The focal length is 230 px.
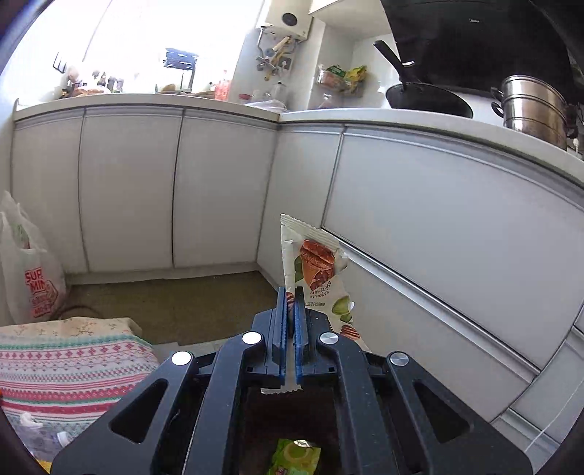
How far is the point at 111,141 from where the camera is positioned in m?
0.533

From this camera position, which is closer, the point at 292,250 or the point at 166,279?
the point at 292,250

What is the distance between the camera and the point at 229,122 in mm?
754

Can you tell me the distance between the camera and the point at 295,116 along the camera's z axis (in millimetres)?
732

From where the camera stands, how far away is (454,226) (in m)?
0.355

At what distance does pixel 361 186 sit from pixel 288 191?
1.121 ft

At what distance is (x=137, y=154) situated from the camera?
24.06 inches

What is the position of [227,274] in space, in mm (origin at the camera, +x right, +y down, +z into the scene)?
(-311, 176, 1051)

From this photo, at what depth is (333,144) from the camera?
623 mm

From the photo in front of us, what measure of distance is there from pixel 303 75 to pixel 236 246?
1113mm

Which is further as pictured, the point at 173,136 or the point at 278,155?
the point at 278,155

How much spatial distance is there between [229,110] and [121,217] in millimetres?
569

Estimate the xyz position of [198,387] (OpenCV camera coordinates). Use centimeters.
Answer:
(-3.2, 5.1, 6.0)

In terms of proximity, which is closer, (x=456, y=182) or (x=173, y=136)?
(x=456, y=182)

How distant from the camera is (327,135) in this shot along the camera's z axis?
63.6 cm

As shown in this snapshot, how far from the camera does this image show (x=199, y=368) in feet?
0.217

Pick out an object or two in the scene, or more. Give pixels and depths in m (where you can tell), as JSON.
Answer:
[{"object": "nut snack wrapper", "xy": [318, 266], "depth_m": 0.128}, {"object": "green wrapper", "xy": [296, 457]}]

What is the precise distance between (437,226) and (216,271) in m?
0.911
